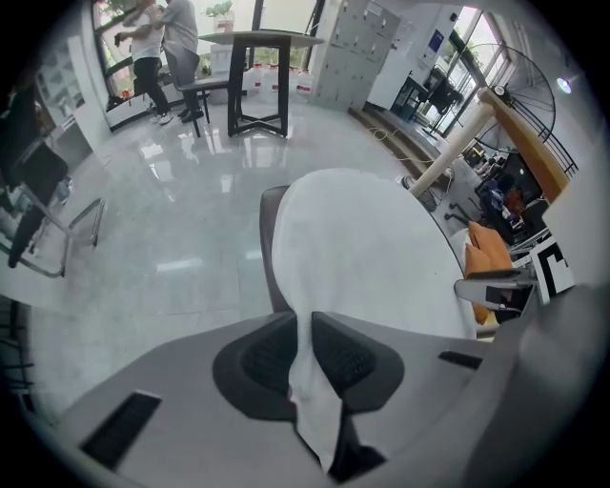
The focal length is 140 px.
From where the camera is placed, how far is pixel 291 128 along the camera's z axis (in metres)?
1.223

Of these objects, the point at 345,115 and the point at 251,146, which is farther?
the point at 345,115

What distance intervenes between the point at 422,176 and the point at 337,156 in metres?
1.018

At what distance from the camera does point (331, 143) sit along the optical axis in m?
1.202

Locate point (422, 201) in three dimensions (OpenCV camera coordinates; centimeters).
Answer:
(103.8, -33.7, 104.2)

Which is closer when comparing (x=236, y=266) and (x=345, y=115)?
(x=236, y=266)

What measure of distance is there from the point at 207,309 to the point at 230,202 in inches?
20.68

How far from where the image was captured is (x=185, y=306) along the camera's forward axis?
45.1 cm

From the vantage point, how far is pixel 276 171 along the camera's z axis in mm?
869

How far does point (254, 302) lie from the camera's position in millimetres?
522

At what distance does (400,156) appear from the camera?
4.621 ft

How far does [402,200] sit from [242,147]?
118.0 cm

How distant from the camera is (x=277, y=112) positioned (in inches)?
55.49

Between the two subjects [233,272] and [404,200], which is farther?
[233,272]

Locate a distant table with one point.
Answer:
(263, 68)

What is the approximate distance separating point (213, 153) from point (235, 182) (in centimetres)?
40.5

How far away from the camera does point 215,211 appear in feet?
2.187

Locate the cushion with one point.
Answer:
(367, 249)

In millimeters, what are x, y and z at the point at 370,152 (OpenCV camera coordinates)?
(695, -932, 1316)
